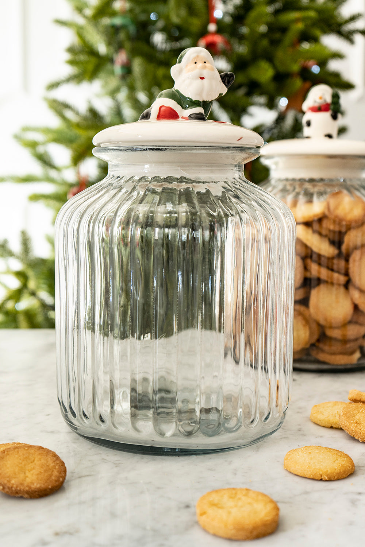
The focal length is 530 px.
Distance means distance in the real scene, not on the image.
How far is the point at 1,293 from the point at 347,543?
223cm

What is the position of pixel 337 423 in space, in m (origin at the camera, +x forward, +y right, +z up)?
(0.48, 0.14, -0.14)

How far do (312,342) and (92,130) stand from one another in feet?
2.50

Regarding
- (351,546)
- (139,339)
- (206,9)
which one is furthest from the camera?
(206,9)

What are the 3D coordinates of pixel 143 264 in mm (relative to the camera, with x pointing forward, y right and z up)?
(414, -30, 7)

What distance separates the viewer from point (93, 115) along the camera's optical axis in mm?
1324

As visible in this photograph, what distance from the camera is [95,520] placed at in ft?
1.09

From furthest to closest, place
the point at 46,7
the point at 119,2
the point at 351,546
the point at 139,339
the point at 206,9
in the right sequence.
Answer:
1. the point at 46,7
2. the point at 119,2
3. the point at 206,9
4. the point at 139,339
5. the point at 351,546

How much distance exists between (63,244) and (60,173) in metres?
1.12

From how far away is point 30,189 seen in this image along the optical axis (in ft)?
8.12

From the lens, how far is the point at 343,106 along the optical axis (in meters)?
2.17

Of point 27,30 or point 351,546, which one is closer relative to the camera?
point 351,546

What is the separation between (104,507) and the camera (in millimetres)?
350

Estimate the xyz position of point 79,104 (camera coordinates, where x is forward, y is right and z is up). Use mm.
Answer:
(2357, -459, 751)

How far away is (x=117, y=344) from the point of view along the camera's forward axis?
0.42 m

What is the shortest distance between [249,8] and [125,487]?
118cm

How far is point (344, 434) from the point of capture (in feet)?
1.57

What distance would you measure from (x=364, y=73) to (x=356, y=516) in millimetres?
2188

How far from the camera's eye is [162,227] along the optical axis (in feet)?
1.35

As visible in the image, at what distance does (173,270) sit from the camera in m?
0.41

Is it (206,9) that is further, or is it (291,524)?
(206,9)

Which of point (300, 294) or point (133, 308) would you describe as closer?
point (133, 308)

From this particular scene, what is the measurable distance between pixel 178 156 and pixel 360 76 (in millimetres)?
2053
